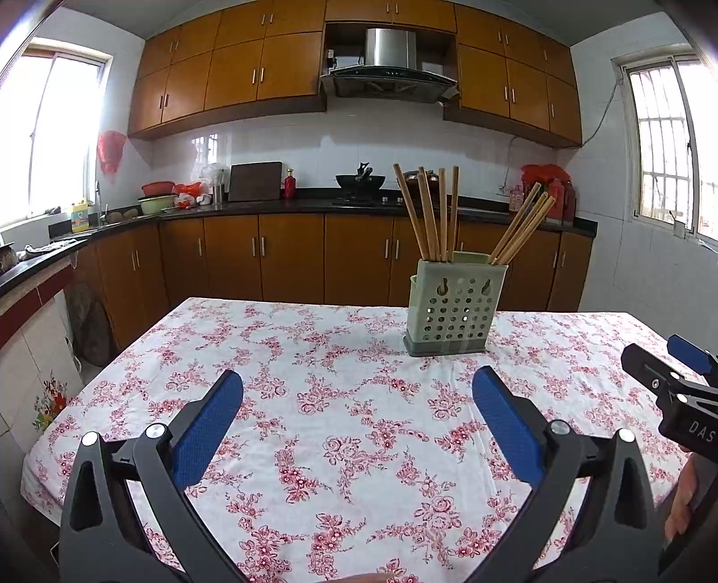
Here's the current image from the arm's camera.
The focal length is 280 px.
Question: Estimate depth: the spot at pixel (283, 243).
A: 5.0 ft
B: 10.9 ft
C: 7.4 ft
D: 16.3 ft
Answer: A: 5.0 ft

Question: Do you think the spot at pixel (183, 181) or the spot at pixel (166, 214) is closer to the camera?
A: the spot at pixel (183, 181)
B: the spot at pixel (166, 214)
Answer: B: the spot at pixel (166, 214)

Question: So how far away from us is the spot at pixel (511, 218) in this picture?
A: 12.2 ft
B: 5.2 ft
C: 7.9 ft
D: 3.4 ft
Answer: B: 5.2 ft

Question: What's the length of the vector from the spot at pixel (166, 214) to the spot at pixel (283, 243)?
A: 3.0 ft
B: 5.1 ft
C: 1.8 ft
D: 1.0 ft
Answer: A: 3.0 ft

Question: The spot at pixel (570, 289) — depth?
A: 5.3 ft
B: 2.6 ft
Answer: A: 5.3 ft

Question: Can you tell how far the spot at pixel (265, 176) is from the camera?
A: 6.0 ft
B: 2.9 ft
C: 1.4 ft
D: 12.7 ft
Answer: A: 6.0 ft

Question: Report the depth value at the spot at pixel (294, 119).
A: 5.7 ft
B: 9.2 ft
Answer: A: 5.7 ft

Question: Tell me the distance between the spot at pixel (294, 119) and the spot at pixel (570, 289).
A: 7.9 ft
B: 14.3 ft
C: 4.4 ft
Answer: A: 7.9 ft

